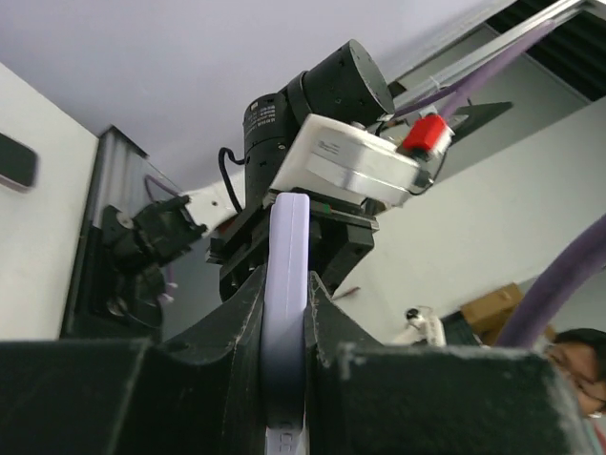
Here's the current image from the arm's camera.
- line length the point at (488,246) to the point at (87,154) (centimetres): 229
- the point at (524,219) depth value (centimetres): 232
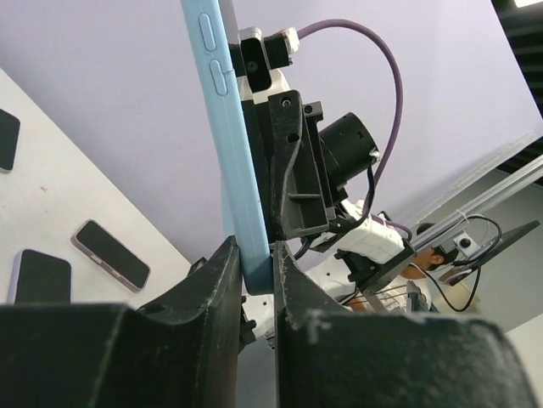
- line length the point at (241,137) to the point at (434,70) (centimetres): 83
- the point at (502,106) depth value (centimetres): 83
